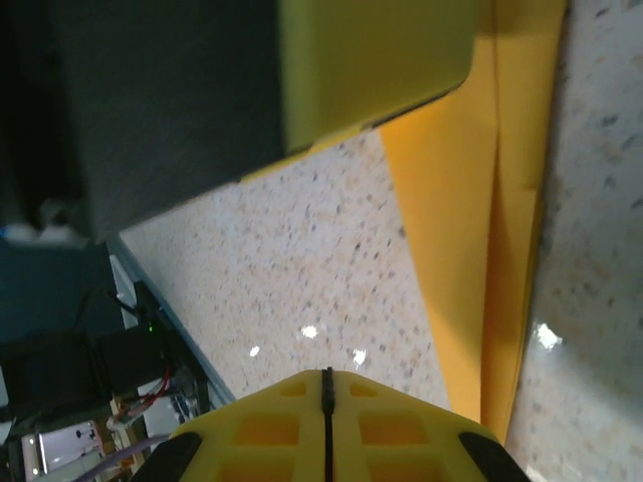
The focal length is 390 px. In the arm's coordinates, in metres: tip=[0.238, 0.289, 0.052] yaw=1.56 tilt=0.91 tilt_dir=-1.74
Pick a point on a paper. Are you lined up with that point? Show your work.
Paper: at (472, 251)
Spot straight below the gripper: (439, 331)
Gap right in the image ≈ 0.009 m
Gap up in the image ≈ 0.028 m
Image right, in the arm's axes = (cos(yaw), sin(yaw)) = (cos(1.56), sin(1.56)) = (0.011, 1.000)
Image up, in the arm's axes = (-sin(yaw), cos(yaw)) = (-1.000, 0.011)
Move = gap right · image right + gap up · image up = 0.009 · (0.011, 1.000) + 0.028 · (-1.000, 0.011) = (-0.028, 0.009) m
Target = tip + move = (0.238, 0.289) + (-0.028, 0.009) = (0.210, 0.298) m
Length of the move = √((-0.028)² + 0.009²) = 0.029 m
Lined up (within 0.02 m)? 0.029 ≥ 0.02, so no
